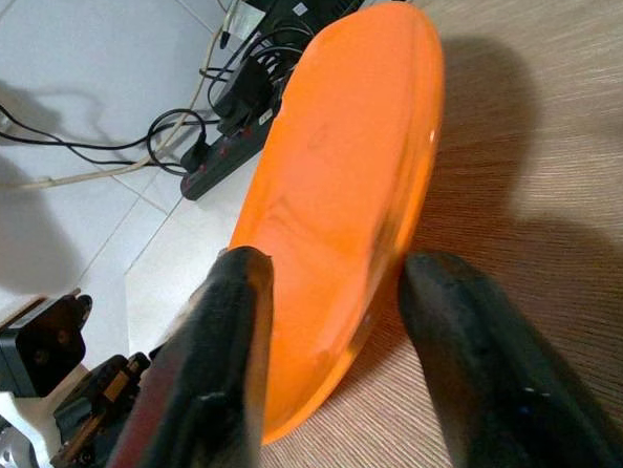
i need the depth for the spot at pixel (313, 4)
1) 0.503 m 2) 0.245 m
1) 0.503 m
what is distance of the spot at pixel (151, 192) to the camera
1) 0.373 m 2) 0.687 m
2) 0.687 m
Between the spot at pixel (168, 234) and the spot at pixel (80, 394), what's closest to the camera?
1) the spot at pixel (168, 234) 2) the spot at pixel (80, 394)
2) the spot at pixel (80, 394)
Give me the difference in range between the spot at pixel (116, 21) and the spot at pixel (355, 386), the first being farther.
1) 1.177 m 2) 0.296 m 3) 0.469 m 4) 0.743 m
3) 0.469 m
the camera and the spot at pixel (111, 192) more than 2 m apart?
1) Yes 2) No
2) No
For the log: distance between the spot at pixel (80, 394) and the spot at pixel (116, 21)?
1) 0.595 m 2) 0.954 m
1) 0.595 m
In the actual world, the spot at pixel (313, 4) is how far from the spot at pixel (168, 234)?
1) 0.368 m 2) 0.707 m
1) 0.368 m
